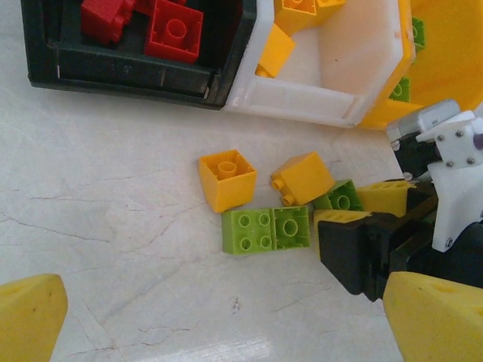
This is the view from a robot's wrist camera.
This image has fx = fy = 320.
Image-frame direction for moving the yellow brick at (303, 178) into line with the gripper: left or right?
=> left
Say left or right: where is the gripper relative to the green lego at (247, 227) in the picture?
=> left
